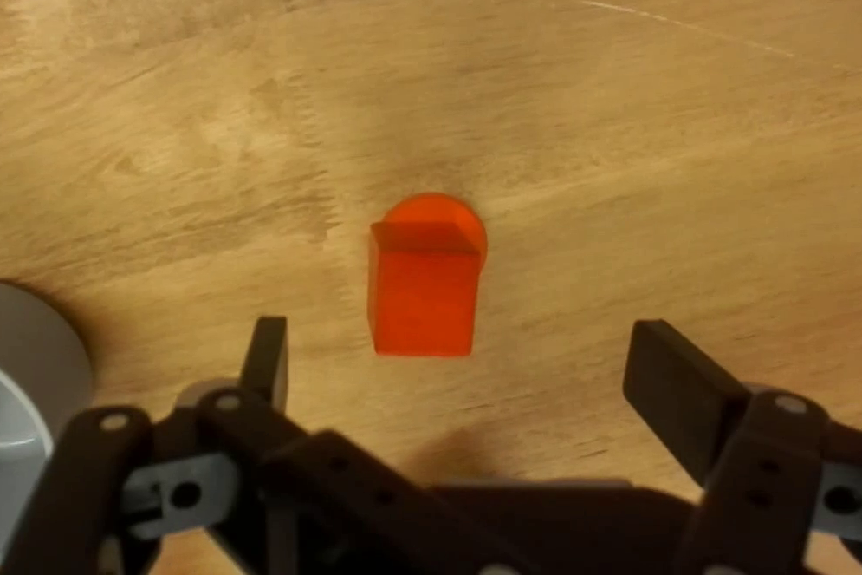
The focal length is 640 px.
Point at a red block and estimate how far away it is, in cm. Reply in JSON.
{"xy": [425, 306], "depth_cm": 17.8}
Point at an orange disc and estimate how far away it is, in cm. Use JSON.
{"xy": [434, 210], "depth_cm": 20.7}
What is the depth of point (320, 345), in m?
0.241
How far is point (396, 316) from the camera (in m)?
0.179
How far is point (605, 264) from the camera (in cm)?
23.6
